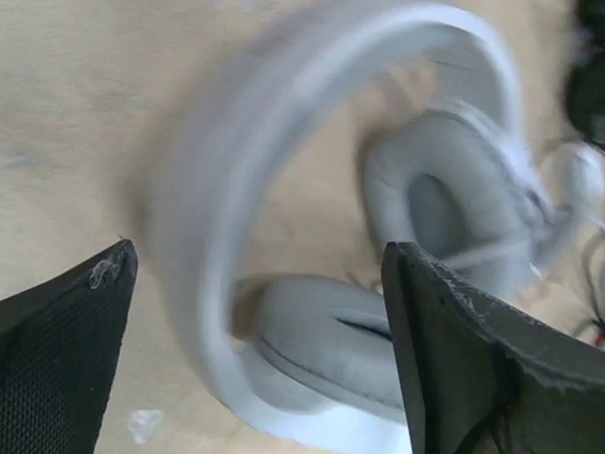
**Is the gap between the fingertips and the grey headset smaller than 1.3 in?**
No.

